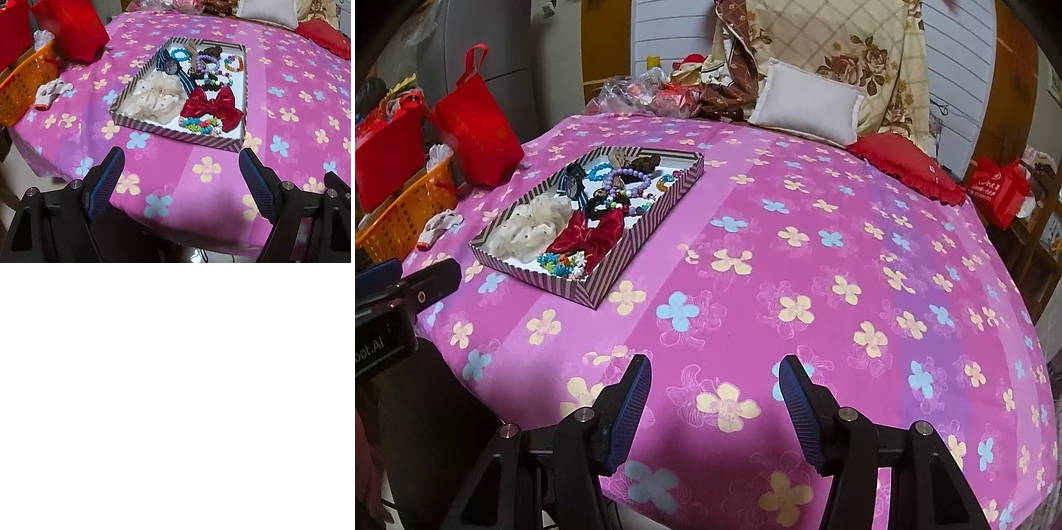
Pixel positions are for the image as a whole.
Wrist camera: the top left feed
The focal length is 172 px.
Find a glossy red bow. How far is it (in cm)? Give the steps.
Pixel: (211, 106)
Edge pixels: (189, 96), (243, 115)
Apparent span = √((243 − 189)² + (115 − 96)²) = 57 px
Actual span ≈ 10.5 cm
Depth = focal length × actual span / apparent span = 172 × 10.5 / 57 = 31.7 cm
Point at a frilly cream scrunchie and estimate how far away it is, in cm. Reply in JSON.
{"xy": [155, 97], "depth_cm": 29.8}
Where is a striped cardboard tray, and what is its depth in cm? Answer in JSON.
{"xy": [174, 133], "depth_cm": 25.7}
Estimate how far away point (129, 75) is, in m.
0.418
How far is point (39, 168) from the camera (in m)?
0.439
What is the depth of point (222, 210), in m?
0.191
